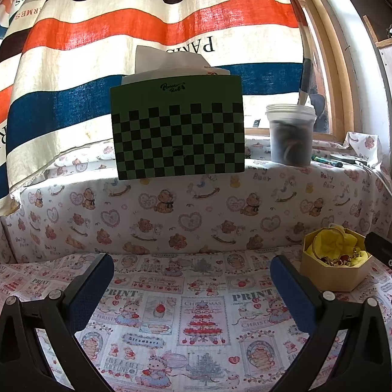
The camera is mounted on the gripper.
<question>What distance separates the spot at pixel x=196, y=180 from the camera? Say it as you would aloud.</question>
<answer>Twenty-seven centimetres</answer>
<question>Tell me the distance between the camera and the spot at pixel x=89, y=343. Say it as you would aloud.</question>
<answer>Thirteen centimetres</answer>
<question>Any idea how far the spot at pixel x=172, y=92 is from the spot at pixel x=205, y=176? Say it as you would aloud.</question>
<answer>Twelve centimetres</answer>
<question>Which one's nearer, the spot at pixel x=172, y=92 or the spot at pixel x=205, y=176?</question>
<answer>The spot at pixel x=172, y=92</answer>
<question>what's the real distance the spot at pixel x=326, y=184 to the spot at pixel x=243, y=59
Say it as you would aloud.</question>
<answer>Twenty-six centimetres</answer>
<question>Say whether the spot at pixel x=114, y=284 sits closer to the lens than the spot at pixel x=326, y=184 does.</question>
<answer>Yes</answer>
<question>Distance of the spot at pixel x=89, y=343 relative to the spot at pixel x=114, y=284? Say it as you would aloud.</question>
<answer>Ten centimetres</answer>
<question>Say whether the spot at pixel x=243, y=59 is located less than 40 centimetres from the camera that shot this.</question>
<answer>Yes</answer>
